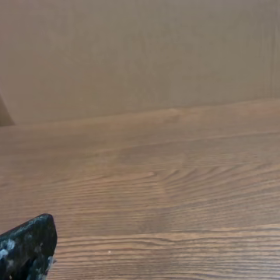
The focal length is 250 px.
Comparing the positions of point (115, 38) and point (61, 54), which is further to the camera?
point (61, 54)

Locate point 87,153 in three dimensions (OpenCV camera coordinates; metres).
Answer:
(-0.100, 0.025, 0.519)

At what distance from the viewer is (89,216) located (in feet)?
1.177

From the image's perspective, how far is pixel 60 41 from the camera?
0.605 m

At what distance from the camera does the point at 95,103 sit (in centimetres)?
66.6

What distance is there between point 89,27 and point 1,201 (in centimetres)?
38.4

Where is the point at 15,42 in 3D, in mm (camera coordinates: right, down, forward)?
(-278, -222, 630)

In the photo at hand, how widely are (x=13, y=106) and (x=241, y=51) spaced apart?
590 mm

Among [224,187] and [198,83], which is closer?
[224,187]

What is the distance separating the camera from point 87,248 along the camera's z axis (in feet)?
1.023

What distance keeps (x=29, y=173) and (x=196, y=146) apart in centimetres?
30.7

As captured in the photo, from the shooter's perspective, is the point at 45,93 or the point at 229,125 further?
the point at 45,93

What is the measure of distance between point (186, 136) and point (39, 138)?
1.146 feet

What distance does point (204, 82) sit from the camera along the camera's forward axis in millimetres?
579

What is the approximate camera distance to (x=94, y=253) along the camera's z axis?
0.996 ft

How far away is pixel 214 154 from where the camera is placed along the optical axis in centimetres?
41.2

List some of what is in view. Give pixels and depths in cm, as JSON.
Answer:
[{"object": "plain cardboard wall", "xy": [166, 54], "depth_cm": 56.7}]

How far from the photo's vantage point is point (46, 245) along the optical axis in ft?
0.314
